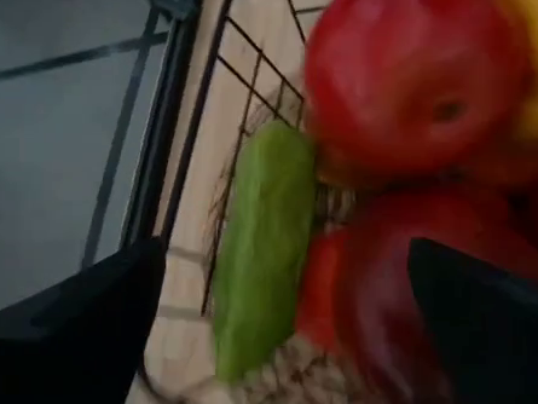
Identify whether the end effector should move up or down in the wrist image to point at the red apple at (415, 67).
Up
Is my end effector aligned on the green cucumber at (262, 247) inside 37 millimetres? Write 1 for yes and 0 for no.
1
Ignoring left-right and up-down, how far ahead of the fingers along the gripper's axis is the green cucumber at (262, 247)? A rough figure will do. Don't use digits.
Thirty-four millimetres
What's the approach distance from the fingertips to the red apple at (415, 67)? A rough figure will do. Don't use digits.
Twenty-six millimetres
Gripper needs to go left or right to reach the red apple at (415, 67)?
Right
